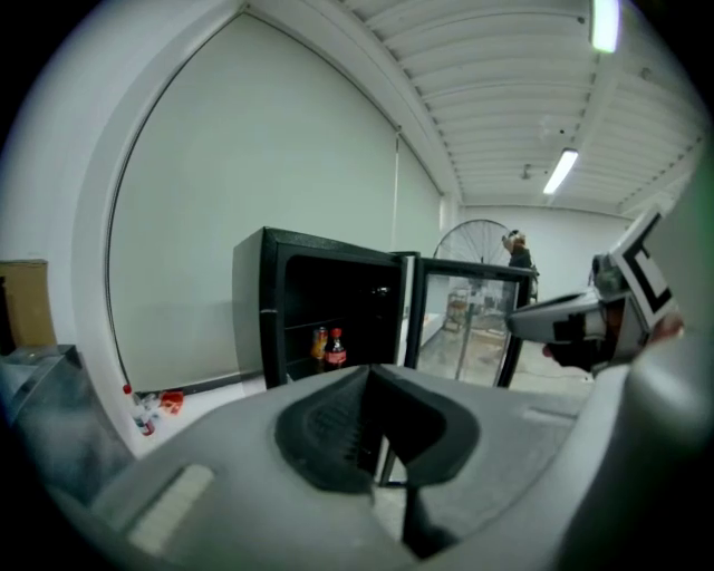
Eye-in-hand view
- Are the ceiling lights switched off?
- No, they're lit
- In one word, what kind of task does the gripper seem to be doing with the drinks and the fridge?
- Stocking
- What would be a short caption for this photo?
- Gripper facing an open mini fridge
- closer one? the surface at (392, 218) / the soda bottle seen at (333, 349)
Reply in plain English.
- The soda bottle seen at (333, 349) sits closer.
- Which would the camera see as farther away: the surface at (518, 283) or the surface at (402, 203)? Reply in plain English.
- It would be the surface at (402, 203).
